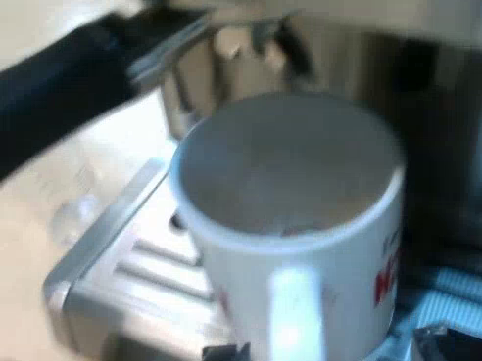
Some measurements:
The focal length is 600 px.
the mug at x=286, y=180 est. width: 75 mm
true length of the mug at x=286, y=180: 115 mm
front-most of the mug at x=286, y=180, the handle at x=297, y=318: The handle
